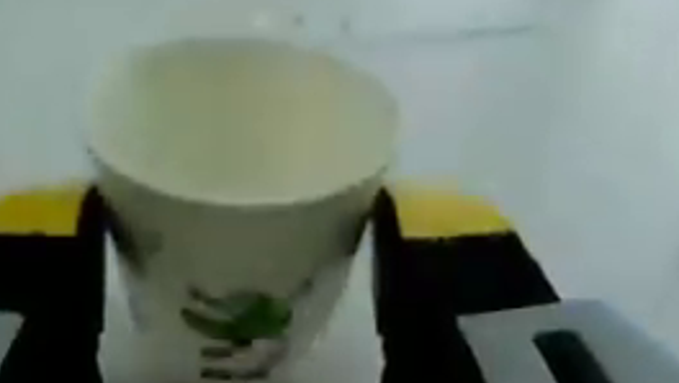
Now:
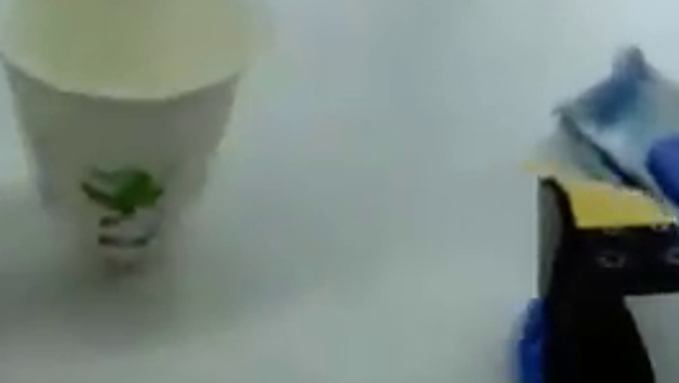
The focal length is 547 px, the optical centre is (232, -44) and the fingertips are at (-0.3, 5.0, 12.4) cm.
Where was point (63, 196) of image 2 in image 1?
[157, 323]
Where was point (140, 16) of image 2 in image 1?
[256, 105]
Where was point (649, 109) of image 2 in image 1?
out of view
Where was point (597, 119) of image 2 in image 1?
out of view
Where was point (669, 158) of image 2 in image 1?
out of view
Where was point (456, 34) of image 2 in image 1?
[588, 120]
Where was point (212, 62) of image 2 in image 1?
[345, 159]
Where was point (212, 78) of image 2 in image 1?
[349, 177]
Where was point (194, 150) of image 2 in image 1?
[327, 264]
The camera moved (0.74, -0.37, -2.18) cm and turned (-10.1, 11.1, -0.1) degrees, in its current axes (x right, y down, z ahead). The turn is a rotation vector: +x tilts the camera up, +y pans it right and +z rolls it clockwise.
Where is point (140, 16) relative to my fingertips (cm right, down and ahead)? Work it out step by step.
In image 1: (256, 105)
Lens distortion: too large to triangulate
Estimated depth: about 15.3 cm
Right of the camera = (x - centre x) * depth / focal length = (140 - 232) * 15.3 / 547 = -2.6 cm
Down from the camera = (y - centre y) * depth / focal length = (16 - (-44)) * 15.3 / 547 = 1.7 cm
From the fingertips = (right, down, depth) - fingertips = (-2.6, 1.7, 15.3) - (-0.3, 5.0, 12.4) = (-2.3, -3.3, 2.9) cm
Would closing now pinch that exact spot? no
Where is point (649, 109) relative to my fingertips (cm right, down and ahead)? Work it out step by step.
In image 1: out of view, so can't triangulate
Estimated depth: about 22.7 cm
Right of the camera: about 22.9 cm
Down from the camera: about 8.4 cm
From the fingertips = (right, down, depth) - fingertips = (22.9, 8.4, 22.7) - (-0.3, 5.0, 12.4) = (23.2, 3.4, 10.3) cm
Would closing now pinch that exact spot? no
